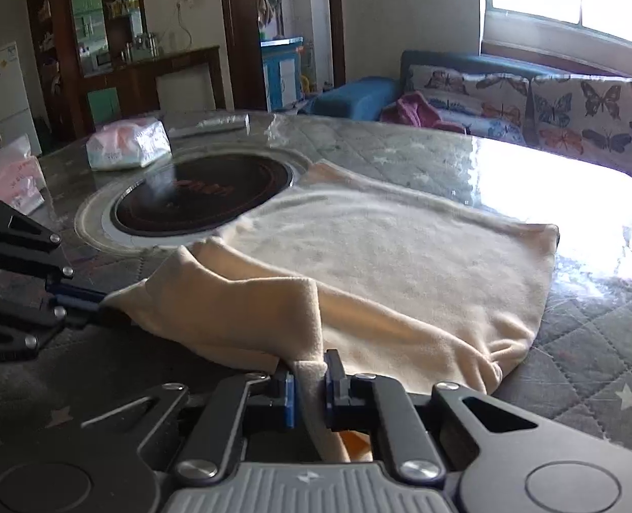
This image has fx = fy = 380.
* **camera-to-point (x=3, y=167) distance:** 460 millimetres
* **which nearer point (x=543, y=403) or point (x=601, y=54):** Point (x=543, y=403)
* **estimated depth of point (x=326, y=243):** 332 millimetres
